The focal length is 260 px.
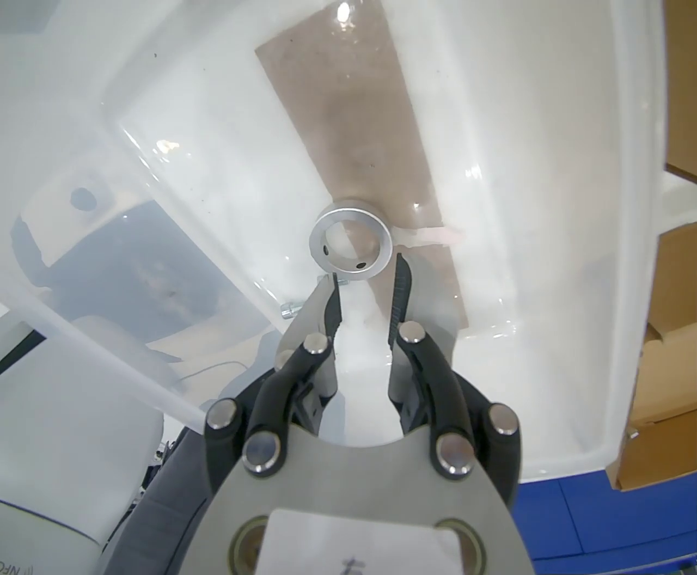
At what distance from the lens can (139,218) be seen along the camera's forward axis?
0.162 metres

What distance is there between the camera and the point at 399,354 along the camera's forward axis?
0.086m

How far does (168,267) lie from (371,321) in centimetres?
16.1

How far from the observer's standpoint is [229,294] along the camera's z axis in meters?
0.200

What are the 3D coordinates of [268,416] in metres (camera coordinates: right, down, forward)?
(-0.023, 0.036, 0.065)

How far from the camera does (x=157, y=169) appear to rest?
14.5 cm

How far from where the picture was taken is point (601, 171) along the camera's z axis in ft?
0.460

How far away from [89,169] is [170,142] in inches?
2.37

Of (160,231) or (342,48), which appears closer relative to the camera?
(342,48)

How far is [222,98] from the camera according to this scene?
0.126 meters

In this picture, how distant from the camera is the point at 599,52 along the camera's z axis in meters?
0.109

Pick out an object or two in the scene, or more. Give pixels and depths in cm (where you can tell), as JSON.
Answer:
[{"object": "clear tray", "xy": [544, 271]}, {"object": "small bolt", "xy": [289, 309]}, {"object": "brown strip", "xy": [349, 109], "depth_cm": 12.9}, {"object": "metal ring", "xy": [352, 240]}]

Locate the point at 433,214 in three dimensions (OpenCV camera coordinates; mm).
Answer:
(45, -36, 160)

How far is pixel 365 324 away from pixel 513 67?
182mm

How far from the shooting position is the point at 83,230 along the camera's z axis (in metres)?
0.165

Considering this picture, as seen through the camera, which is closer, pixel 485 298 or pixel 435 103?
pixel 435 103

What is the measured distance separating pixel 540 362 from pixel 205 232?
30.2 centimetres

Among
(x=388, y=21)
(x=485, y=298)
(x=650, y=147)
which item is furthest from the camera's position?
(x=485, y=298)
